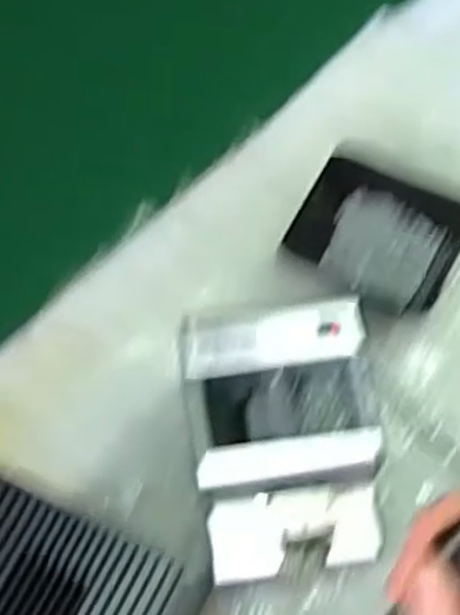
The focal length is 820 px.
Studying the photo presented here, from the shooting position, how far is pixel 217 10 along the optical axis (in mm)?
1174

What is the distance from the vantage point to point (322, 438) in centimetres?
55.3

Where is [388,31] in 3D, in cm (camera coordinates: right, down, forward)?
(15.5, -26.4, 81.3)

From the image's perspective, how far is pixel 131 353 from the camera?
0.697 m

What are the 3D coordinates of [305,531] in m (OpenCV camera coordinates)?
(0.055, 0.162, 0.574)

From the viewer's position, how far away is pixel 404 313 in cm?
72.0

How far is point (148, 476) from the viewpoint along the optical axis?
2.283 ft

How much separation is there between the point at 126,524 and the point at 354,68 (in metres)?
0.473

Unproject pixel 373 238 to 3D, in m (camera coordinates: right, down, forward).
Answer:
(0.130, -0.061, 0.741)

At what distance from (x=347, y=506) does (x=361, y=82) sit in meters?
0.419

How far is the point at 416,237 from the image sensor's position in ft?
2.420

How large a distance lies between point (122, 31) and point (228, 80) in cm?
17.3

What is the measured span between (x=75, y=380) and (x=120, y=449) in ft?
0.226

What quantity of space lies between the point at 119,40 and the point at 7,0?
156 millimetres

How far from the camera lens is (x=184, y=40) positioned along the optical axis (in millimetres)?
1164

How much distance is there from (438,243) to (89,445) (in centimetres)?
35.4

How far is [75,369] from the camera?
0.680 meters

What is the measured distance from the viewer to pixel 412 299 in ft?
2.371
